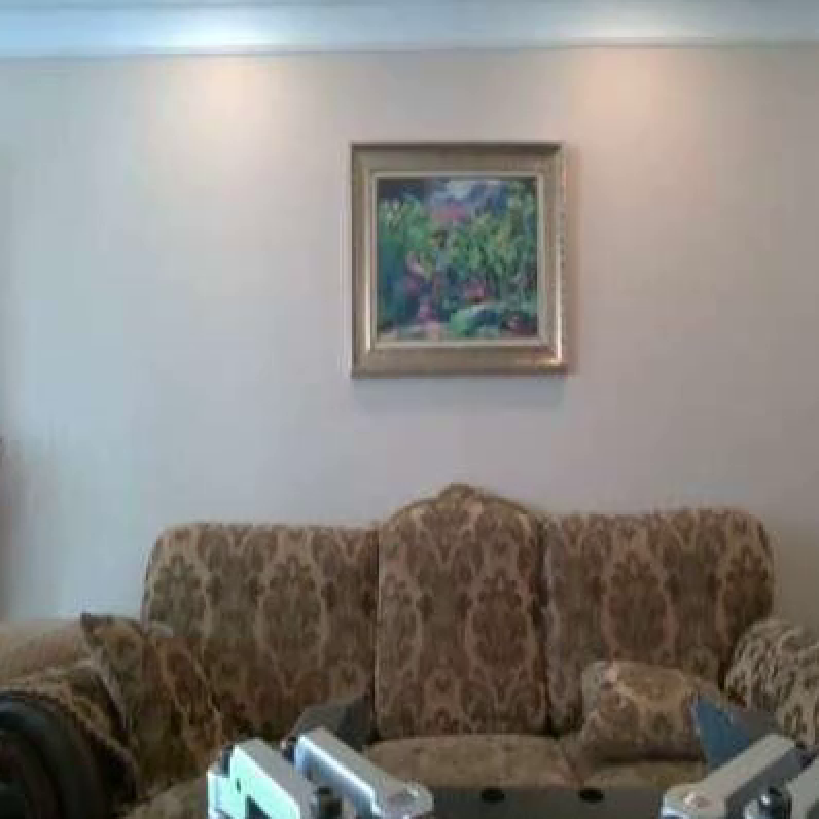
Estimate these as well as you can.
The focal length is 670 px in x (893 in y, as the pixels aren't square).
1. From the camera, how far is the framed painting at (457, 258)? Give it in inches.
98.7 in.
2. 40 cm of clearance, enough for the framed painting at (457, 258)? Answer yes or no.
No.
